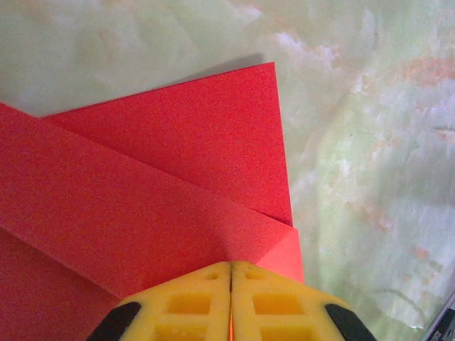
**Per the end effector's camera, does it need to go up or down to point at the layered red paper plane near x=164, y=178? Return JSON.**
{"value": "up"}

**Would lining up on the layered red paper plane near x=164, y=178 mean heading right? Return JSON.**
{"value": false}

